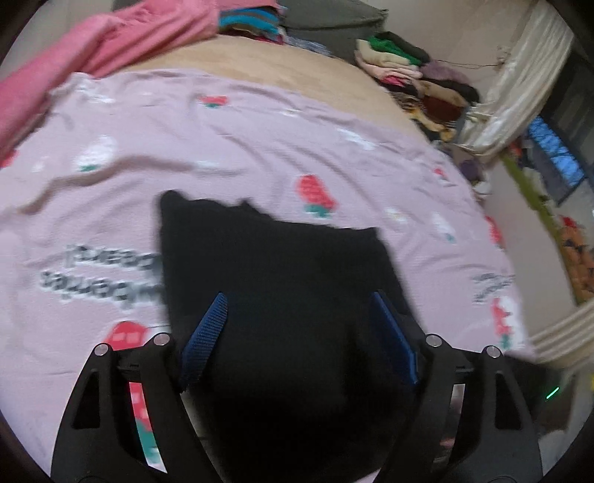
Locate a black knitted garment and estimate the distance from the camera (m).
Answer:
(282, 268), 0.183 m

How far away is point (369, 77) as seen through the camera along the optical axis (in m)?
1.195

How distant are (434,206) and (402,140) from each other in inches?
9.09

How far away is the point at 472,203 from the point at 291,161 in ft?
1.837

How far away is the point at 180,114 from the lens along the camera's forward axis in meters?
0.282

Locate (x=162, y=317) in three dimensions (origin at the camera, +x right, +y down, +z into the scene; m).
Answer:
(-0.107, 0.064, 0.151)

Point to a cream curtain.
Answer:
(519, 74)

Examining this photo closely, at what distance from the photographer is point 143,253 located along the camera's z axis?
0.557ft

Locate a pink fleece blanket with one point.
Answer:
(104, 47)

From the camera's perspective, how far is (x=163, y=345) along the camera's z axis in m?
0.064

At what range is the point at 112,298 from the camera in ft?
0.458

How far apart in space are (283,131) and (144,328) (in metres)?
0.340

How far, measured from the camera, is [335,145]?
0.381 meters

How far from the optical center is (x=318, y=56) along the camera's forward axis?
108.1 cm

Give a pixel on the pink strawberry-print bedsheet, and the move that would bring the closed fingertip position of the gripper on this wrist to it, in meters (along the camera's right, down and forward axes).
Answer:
(260, 141), offset (-0.053, -0.175, 0.183)

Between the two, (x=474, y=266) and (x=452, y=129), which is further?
(x=452, y=129)

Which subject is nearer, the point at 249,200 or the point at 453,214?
the point at 249,200

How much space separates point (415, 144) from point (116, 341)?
29.66 inches

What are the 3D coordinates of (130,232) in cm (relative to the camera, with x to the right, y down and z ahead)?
(-15.5, -0.4, 17.3)

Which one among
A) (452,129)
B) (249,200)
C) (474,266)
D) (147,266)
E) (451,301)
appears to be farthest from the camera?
(452,129)

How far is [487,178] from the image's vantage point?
116.2 cm
